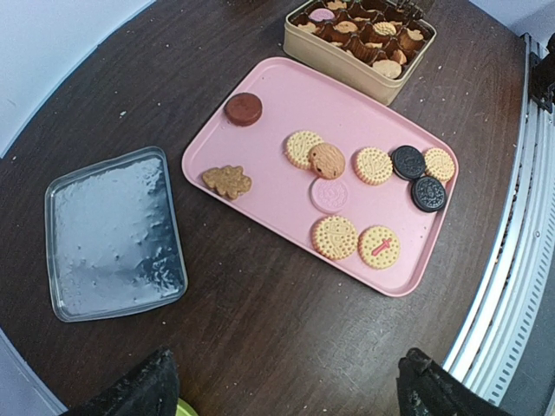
### Loading items starting from the right side of the image, is the tan cookie at [228, 181] loaded before or after the lid at [114, 257]?
before

### If a curtain were drawn across the photo starting from the right edge, would the lid at [114, 257] be hidden before the centre is?
no

